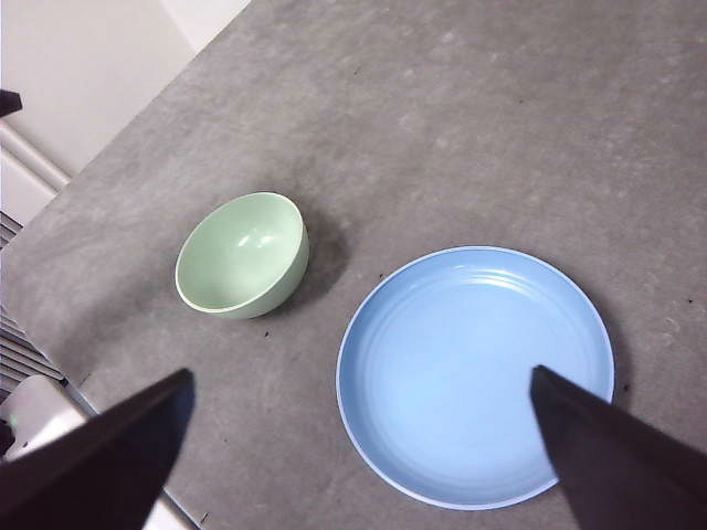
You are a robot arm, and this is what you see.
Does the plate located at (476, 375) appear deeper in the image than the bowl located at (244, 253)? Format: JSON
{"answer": false}
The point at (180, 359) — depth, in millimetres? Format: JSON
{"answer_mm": 494}
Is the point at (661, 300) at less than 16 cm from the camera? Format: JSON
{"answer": false}
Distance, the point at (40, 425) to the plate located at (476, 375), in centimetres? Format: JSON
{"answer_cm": 44.2}
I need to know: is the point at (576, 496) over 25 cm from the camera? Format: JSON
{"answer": false}
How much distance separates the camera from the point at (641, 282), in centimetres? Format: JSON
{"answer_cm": 38.0}
